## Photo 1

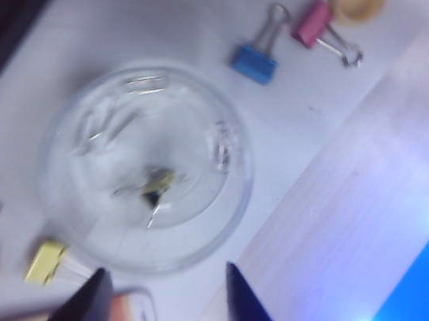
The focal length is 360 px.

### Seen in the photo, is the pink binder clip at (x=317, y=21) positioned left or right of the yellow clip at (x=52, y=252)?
Right

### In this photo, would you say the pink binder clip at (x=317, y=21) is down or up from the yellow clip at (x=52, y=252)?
Up

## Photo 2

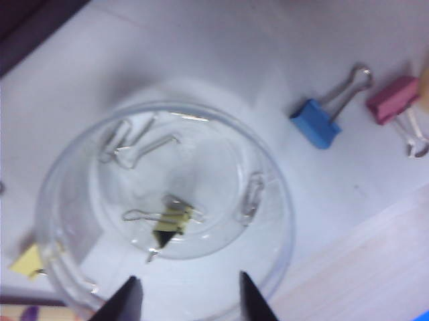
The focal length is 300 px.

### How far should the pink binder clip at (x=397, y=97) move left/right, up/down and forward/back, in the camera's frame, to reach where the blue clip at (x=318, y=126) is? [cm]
Left: 4.1 centimeters, down: 1.5 centimeters, forward: 0.2 centimeters

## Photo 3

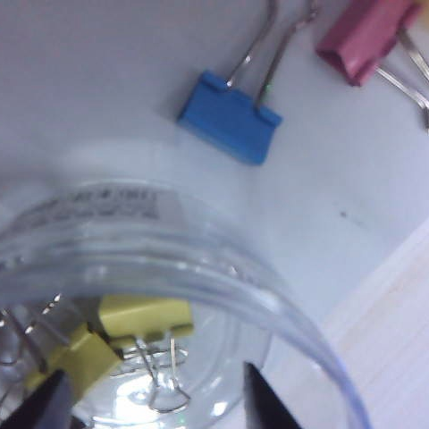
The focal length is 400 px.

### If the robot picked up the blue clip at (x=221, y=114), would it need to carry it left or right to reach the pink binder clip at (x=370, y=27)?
Right

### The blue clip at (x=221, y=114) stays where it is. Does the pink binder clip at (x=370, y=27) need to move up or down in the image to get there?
Down

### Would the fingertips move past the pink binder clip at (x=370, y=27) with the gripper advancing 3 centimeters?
No

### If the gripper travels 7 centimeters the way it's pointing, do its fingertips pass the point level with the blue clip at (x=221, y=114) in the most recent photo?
Yes

